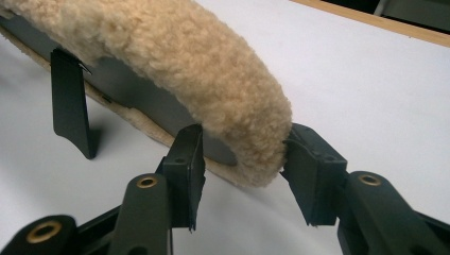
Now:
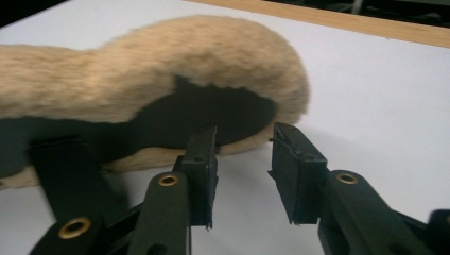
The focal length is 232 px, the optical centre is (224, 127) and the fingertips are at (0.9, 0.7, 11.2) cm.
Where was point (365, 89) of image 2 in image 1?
[386, 74]
